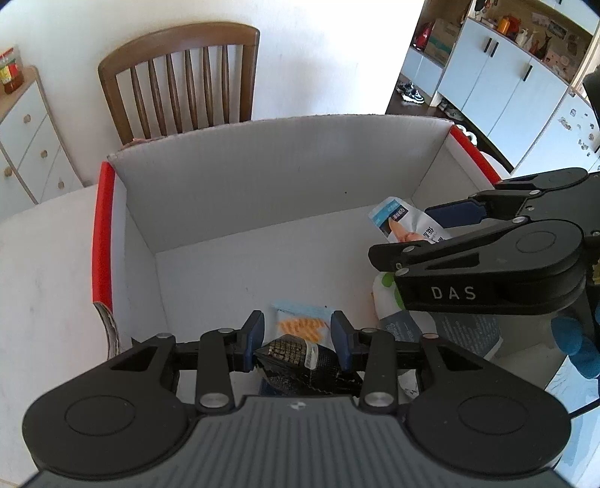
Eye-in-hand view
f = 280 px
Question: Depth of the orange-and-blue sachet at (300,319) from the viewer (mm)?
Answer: Around 196 millimeters

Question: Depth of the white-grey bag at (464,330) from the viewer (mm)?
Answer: Around 170 millimeters

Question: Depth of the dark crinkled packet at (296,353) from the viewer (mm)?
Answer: Around 116 millimeters

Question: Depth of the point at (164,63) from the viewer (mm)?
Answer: Around 592 millimeters

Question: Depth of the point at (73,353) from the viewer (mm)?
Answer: Around 163 millimeters

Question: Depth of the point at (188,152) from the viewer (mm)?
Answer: Around 154 millimeters

